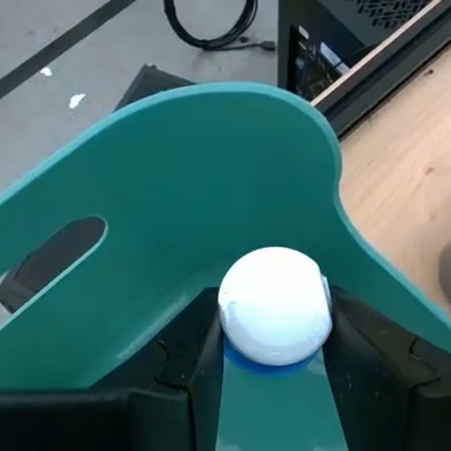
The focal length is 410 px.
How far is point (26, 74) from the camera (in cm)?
143.1
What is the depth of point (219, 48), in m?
1.39
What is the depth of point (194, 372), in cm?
6.3
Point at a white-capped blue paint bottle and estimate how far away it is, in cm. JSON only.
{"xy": [276, 308], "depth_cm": 8.8}
